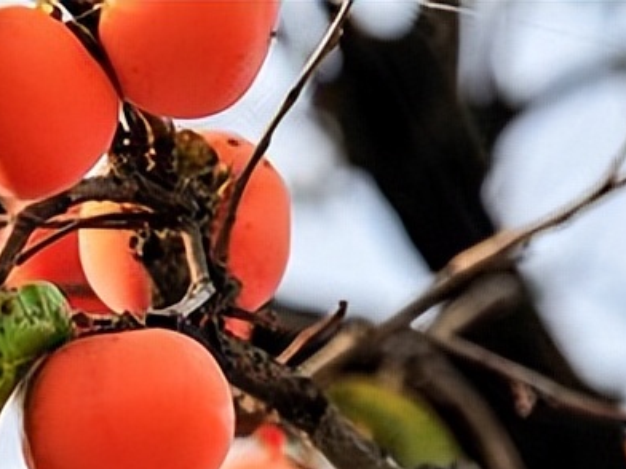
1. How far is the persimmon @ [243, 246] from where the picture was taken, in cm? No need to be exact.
85 cm
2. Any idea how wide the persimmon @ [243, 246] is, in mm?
62 mm
